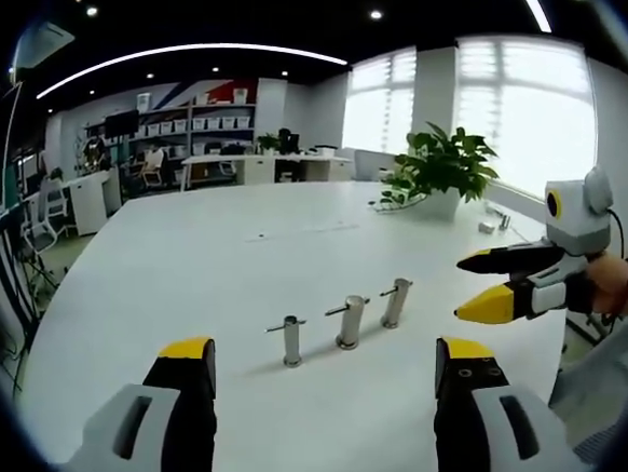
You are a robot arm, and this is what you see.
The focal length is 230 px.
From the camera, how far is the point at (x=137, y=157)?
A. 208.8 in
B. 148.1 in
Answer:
B
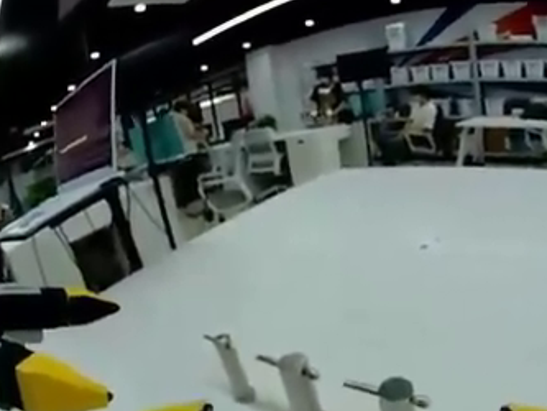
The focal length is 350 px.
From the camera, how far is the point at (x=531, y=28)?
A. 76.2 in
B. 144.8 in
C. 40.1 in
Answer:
B
